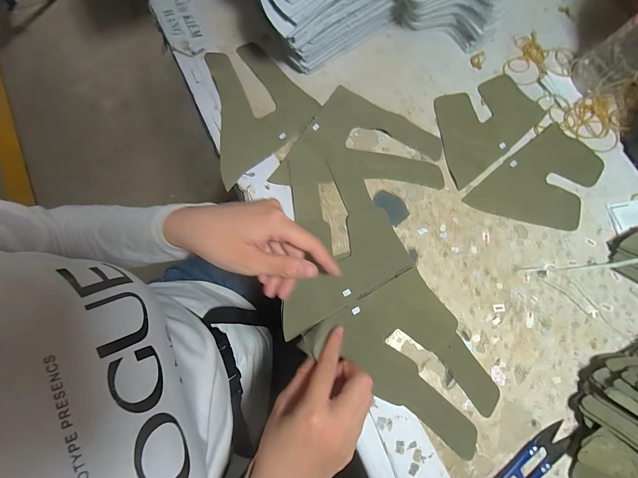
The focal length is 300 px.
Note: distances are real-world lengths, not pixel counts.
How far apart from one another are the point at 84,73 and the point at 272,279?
1.843 m

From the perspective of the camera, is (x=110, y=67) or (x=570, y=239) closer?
(x=570, y=239)

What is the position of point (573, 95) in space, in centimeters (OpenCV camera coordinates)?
(30.5, -17.2, 35.7)

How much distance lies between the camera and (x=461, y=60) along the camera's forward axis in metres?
0.377

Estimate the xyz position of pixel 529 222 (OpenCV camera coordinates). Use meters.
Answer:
(0.230, -0.018, 0.324)

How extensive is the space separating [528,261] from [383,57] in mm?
296

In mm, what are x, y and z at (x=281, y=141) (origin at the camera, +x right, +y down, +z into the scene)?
(-45, -115, 351)

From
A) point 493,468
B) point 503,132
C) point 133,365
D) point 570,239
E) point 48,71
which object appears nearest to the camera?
point 133,365

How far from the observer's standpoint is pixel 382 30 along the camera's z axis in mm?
386

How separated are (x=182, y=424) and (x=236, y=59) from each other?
0.404m

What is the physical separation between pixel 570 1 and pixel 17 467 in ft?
2.224

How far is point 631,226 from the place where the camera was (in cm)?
31.7

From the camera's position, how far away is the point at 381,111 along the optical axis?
1.188 feet

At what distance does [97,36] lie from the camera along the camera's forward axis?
5.076 feet

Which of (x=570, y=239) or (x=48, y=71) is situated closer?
(x=570, y=239)

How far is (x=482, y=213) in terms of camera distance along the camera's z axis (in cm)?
32.8

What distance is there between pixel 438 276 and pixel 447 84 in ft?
0.782

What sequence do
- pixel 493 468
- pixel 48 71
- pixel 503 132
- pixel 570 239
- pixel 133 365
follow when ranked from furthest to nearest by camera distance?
1. pixel 48 71
2. pixel 503 132
3. pixel 570 239
4. pixel 493 468
5. pixel 133 365

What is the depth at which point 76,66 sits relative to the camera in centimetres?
148.9

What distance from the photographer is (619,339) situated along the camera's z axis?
292mm

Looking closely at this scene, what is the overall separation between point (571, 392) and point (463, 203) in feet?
0.675

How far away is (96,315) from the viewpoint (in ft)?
0.628

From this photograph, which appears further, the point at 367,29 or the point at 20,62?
the point at 20,62
